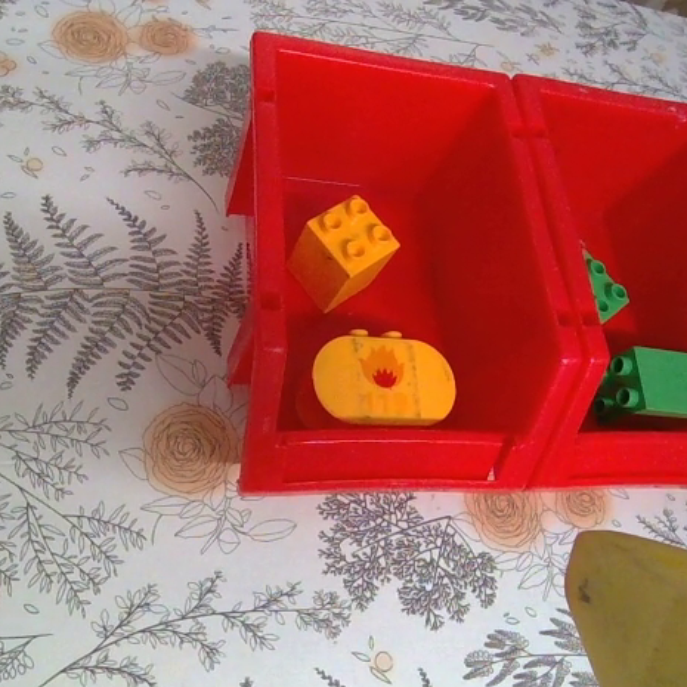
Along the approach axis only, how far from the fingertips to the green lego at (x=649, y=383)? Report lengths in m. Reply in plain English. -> The fingertips would draw even with the green lego at (x=649, y=383) after a forward move of 0.165 metres.
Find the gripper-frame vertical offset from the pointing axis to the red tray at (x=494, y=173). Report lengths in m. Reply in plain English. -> In the tool frame, the vertical correction needed to align with the red tray at (x=494, y=173) is 0.034 metres up.
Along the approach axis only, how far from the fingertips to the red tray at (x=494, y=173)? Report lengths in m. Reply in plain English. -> The fingertips would draw even with the red tray at (x=494, y=173) after a forward move of 0.194 metres.
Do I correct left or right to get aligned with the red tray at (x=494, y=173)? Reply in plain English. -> The side of the gripper that the red tray at (x=494, y=173) is on is the right.
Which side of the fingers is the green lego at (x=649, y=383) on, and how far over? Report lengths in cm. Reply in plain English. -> The lateral move that lines the hand up with the green lego at (x=649, y=383) is 17.6 centimetres to the right.
